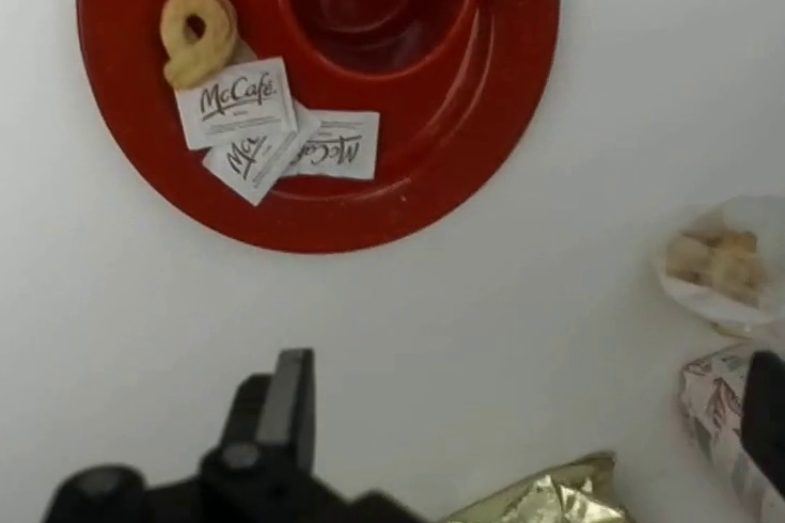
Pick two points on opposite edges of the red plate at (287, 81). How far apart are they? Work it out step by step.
Actual span ≈ 25.1 cm
Edge pixels: (91, 81), (546, 81)
Span in pixels = 546 − 91 = 455 px
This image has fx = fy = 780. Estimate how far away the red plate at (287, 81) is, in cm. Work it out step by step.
Depth = focal length × actual span / span in pixels = 780 × 25.1 / 455 = 43.0 cm
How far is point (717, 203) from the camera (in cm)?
52.3
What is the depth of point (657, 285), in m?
0.544
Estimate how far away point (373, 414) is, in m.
0.564
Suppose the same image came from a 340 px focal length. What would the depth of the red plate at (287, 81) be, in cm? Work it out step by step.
Depth = focal length × actual span / span in pixels = 340 × 25.1 / 455 = 18.8 cm
